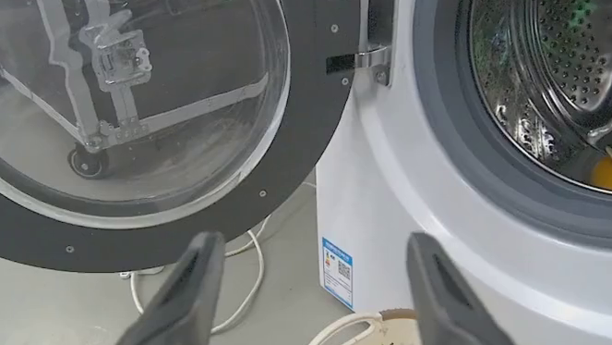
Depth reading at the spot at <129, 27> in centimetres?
35.1cm
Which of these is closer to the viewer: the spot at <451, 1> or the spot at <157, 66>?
The spot at <157, 66>
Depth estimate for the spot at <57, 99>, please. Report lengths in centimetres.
35.4cm
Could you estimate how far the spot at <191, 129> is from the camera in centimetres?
38.9cm
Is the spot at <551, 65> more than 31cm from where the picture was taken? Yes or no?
Yes
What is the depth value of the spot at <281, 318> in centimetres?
75.3cm
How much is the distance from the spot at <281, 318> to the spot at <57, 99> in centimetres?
52.4cm
